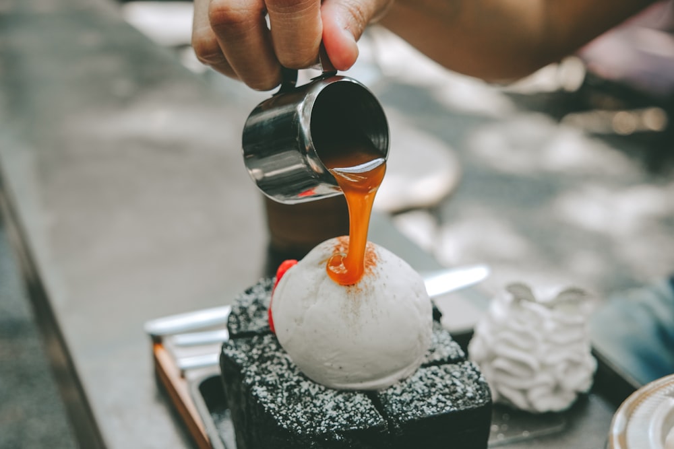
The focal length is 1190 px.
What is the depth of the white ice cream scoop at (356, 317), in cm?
44.6
